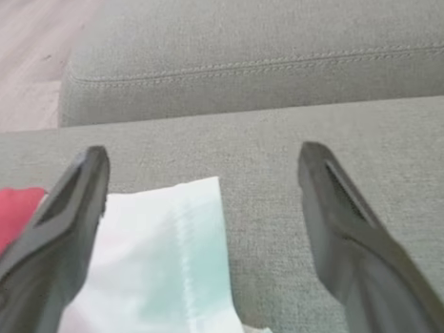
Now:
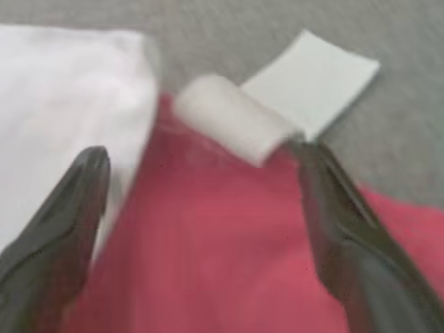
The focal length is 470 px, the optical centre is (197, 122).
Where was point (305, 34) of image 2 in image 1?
out of view
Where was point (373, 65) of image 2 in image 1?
out of view
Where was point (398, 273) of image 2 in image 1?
on the gripper
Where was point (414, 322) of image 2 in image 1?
on the gripper
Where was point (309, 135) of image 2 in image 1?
out of view
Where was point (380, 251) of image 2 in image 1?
on the gripper
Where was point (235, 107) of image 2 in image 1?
out of view
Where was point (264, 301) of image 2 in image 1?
out of view
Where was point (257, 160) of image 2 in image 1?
out of view
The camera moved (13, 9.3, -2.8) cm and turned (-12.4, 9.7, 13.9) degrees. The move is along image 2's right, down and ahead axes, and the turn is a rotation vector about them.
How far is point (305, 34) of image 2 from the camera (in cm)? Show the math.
Same point in image 1: out of view, so can't triangulate
Depth by eye ≈ 13.8 cm
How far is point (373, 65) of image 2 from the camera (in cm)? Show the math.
Same point in image 1: out of view, so can't triangulate
Depth by eye ≈ 12.6 cm
